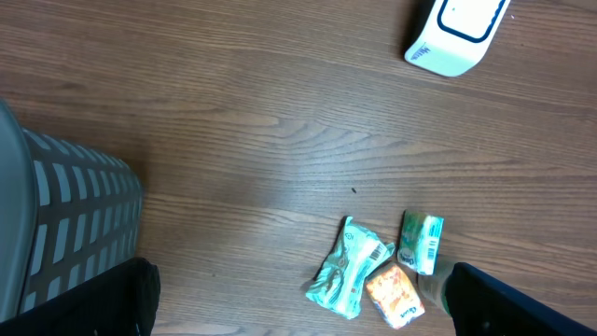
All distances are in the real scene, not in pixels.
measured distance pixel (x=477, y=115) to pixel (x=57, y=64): 57.7 centimetres.
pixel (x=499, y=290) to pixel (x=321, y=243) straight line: 35.3 centimetres.
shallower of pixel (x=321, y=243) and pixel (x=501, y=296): Pixel (x=501, y=296).
